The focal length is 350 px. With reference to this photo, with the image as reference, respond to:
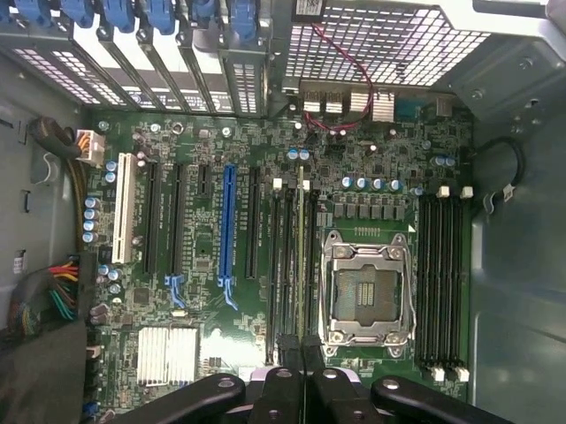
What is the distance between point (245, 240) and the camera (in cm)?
28.4

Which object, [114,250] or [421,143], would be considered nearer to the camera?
[114,250]

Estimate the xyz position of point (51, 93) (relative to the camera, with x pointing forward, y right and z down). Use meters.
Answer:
(0.239, -0.160, -0.085)

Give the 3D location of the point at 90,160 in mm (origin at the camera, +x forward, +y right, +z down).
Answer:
(261, -145, -42)

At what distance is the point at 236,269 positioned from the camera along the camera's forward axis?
28.3 centimetres

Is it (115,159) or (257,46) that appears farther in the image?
(115,159)

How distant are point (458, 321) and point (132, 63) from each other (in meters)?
0.307

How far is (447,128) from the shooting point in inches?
11.80

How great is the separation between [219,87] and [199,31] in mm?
55

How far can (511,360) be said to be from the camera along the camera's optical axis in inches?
9.67

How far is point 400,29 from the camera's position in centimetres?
18.7

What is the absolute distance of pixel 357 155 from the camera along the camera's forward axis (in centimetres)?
29.3

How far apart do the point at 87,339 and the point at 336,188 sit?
23.1cm

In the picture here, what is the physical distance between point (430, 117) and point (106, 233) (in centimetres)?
28.1

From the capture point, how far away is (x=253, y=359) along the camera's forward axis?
280 mm

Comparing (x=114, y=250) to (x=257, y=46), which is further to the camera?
(x=114, y=250)

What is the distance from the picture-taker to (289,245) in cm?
28.5

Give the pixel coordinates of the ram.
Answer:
(302,256)

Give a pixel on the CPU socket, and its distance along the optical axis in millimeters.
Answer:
(365, 286), 286 millimeters
